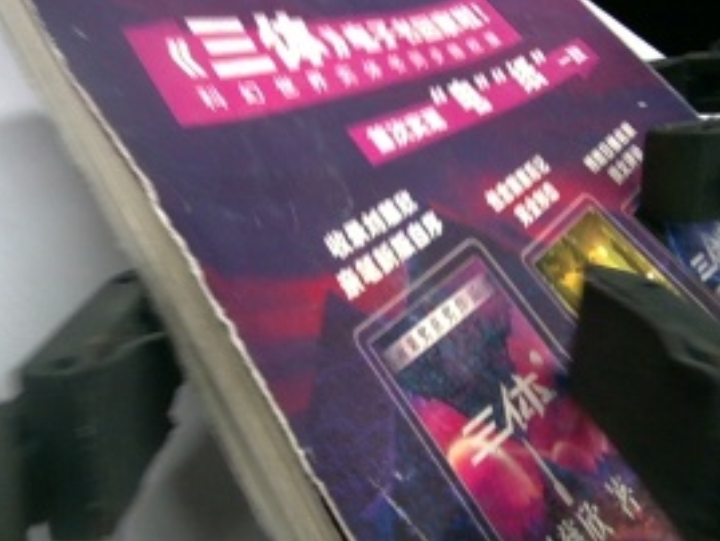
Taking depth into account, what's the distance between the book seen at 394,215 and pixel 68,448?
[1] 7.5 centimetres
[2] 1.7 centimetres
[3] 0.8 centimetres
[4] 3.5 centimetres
1
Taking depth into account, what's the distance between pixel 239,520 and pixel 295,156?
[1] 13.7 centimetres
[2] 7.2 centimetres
2
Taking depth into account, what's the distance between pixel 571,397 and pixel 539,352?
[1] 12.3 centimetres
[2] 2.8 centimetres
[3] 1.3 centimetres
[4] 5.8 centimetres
3
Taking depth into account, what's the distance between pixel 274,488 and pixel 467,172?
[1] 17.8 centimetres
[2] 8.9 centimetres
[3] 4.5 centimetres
2
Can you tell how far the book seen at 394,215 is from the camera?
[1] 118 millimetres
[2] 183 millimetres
1
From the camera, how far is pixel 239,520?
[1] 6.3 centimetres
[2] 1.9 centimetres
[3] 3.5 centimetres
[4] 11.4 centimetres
4
